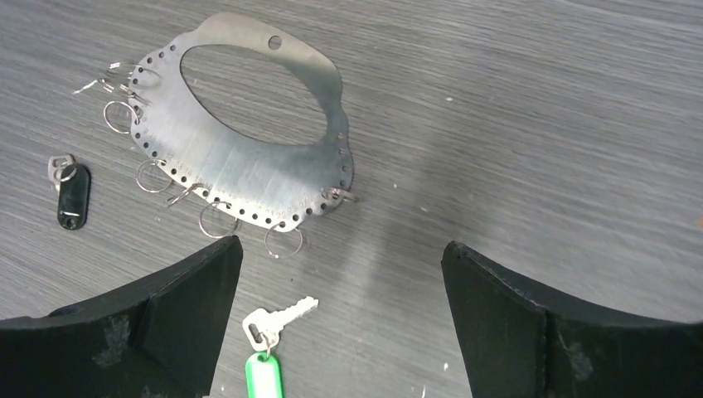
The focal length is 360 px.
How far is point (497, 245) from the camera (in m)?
0.199
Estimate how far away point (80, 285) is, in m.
0.261
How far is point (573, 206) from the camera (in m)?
0.191
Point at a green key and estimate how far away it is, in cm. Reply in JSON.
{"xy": [257, 364], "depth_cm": 22.6}
